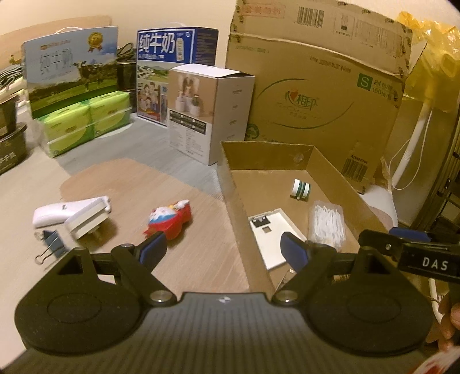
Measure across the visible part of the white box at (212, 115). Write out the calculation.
True size ≈ 17.8 cm
Edge pixels: (168, 108), (247, 121)
Size in the image = √((247 − 168)² + (121 − 108)²) = 80 px
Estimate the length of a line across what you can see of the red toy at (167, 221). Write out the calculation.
True size ≈ 4.4 cm
Edge pixels: (163, 206), (173, 238)
Size in the image = √((173 − 163)² + (238 − 206)²) = 34 px
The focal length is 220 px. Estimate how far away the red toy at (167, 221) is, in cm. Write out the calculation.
Depth = focal length × true size / size in the image = 220 × 4.4 / 34 = 28.5 cm
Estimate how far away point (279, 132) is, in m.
0.468
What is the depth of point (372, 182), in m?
0.471
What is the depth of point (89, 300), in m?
0.050
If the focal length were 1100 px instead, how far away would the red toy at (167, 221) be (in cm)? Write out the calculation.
Depth = focal length × true size / size in the image = 1100 × 4.4 / 34 = 142.4 cm
